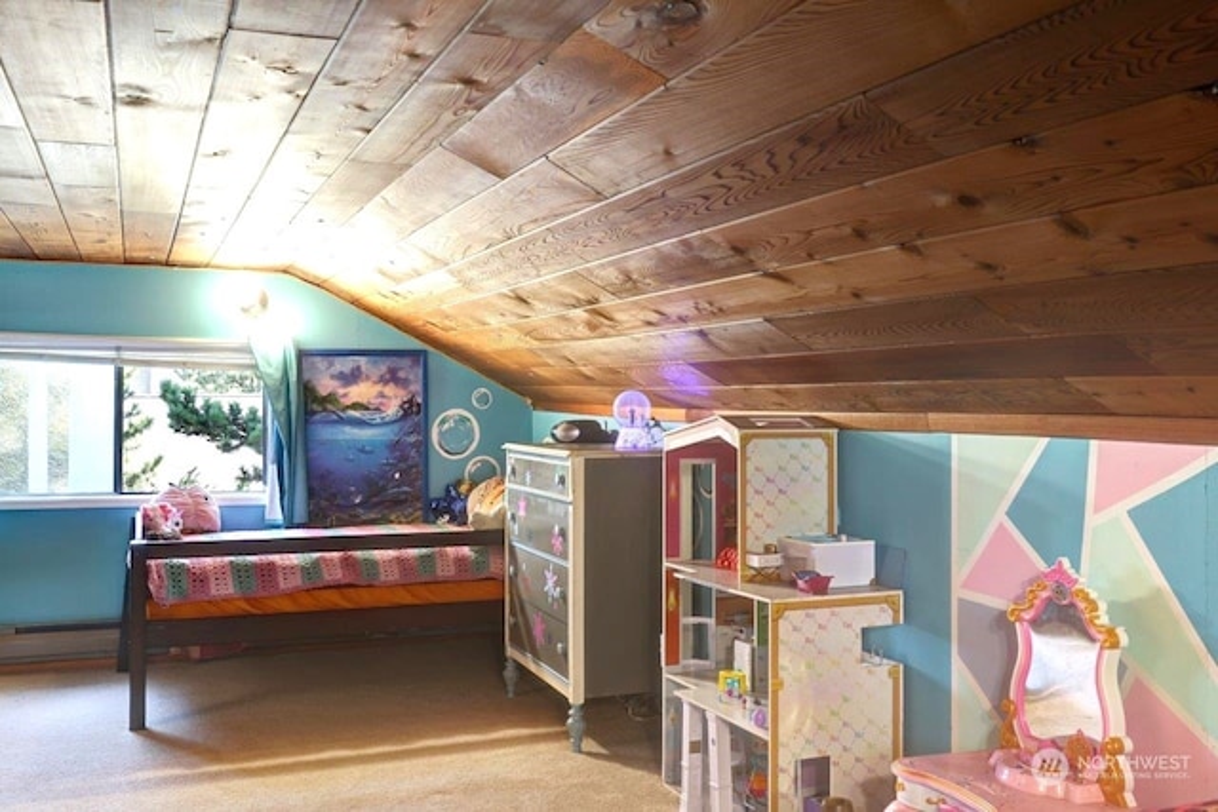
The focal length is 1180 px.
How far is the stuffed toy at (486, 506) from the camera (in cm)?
548.4
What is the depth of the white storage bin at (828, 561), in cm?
334.4
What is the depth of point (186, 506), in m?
5.770
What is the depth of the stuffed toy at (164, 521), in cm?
515.6
